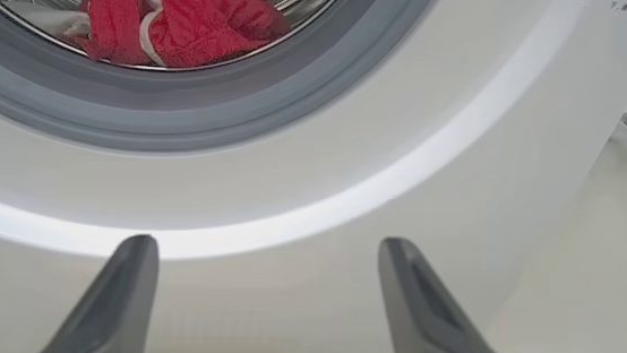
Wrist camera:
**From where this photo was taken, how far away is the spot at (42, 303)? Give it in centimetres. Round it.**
37 centimetres, roughly.

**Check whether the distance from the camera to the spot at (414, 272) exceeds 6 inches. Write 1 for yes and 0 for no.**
0

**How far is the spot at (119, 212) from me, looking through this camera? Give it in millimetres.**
Estimated at 352 millimetres.

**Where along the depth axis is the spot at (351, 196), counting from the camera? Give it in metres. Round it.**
The camera is 0.36 metres from the spot at (351, 196).

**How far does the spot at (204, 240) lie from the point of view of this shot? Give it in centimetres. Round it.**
36 centimetres or so.

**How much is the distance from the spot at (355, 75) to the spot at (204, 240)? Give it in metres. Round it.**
That's roughly 0.15 metres.

